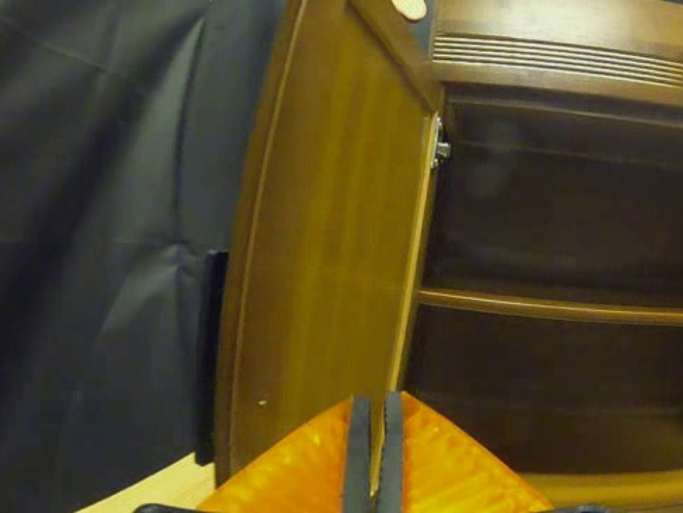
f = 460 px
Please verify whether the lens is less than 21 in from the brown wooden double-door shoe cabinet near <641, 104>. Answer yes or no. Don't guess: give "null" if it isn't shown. yes
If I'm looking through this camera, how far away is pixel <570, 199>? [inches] roughly 27.8 in
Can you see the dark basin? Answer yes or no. no
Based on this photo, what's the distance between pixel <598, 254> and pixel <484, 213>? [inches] roughly 8.9 in
